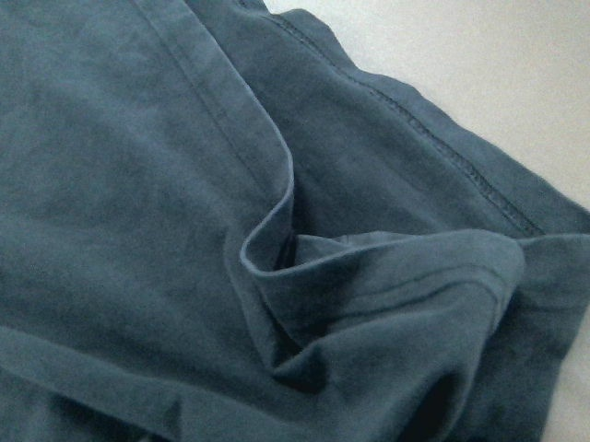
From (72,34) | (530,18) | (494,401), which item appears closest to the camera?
(494,401)

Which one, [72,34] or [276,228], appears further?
[72,34]

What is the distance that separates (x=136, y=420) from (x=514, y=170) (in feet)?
0.535

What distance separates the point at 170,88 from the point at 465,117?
0.139 metres

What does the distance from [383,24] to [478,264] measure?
5.05 inches

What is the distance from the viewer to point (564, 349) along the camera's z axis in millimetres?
139

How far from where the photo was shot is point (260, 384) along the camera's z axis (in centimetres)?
15.1

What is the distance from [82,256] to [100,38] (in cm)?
12.6

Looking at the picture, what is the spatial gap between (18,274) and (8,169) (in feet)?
0.200

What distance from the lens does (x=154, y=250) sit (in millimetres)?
184

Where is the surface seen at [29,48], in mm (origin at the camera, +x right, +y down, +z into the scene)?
(-155, -99, 245)

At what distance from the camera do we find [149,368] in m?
0.164

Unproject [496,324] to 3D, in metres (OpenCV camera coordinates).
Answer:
(0.064, 0.033, 0.136)

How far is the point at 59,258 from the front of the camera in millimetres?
192

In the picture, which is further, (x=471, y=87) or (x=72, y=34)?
(x=72, y=34)

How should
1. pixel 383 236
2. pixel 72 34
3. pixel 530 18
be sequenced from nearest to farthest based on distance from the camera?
pixel 383 236
pixel 530 18
pixel 72 34

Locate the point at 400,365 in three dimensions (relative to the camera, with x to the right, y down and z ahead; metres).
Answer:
(0.032, 0.044, 0.130)

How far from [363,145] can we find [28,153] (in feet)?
0.564

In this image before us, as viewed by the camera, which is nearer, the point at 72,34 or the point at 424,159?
the point at 424,159

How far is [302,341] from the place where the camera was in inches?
5.95

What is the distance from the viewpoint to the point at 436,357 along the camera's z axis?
12.6cm

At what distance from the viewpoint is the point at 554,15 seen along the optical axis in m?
0.182

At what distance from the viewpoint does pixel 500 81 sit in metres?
0.178
